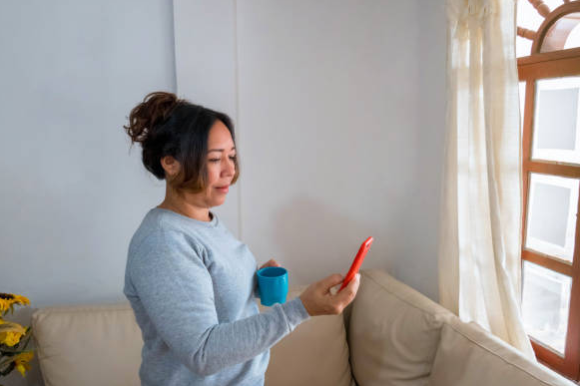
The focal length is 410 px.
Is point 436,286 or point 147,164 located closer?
point 147,164

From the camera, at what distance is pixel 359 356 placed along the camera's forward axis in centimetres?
179

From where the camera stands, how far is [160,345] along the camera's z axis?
0.91 metres

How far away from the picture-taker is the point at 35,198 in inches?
71.6

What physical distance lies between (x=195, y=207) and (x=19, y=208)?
126 cm

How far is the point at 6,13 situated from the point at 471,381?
2220mm

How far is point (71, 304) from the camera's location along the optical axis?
191 cm

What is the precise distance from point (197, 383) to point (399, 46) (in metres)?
1.81

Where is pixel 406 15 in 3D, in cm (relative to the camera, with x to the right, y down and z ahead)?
(59, -89, 205)

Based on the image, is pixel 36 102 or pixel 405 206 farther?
pixel 405 206

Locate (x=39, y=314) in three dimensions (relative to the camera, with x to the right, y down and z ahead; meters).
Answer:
(-1.05, 0.51, 1.73)

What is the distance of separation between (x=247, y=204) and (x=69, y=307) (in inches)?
35.2

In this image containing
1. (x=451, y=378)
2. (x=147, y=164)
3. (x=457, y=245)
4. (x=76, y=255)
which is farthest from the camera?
(x=76, y=255)

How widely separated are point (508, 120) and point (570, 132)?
252 mm

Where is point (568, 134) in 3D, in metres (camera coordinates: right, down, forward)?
(0.96, -0.20, 1.40)

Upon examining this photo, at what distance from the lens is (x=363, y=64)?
6.71 feet

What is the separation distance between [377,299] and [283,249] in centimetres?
54

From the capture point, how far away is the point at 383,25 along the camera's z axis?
204 cm

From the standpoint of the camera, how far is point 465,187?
155cm

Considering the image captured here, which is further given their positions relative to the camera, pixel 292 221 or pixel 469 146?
pixel 292 221

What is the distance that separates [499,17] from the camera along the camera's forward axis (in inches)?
52.6

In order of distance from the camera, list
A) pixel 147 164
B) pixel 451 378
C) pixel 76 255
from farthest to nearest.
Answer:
pixel 76 255 → pixel 451 378 → pixel 147 164

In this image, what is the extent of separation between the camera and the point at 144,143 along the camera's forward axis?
991 millimetres
